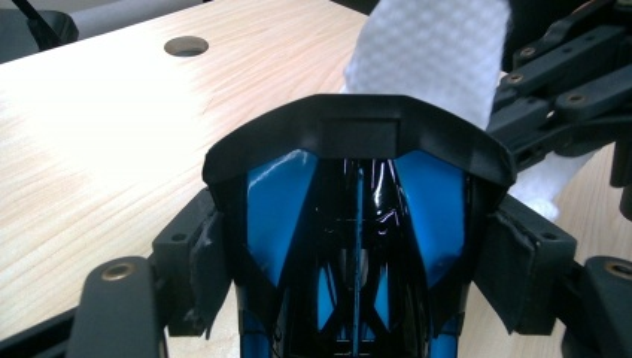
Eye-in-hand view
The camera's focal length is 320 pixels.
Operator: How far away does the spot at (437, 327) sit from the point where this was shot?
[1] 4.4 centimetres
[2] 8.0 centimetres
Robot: 2
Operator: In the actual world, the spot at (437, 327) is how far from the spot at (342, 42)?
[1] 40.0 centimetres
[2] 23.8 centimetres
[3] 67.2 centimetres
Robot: 1
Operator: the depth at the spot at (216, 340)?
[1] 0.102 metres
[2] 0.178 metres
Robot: 2
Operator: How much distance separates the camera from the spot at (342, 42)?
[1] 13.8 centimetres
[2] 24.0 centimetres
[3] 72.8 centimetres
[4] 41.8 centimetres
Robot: 4
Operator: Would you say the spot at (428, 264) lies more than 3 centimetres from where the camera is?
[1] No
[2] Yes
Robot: 2
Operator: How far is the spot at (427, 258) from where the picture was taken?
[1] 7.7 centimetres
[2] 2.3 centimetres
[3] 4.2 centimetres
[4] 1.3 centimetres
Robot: 1
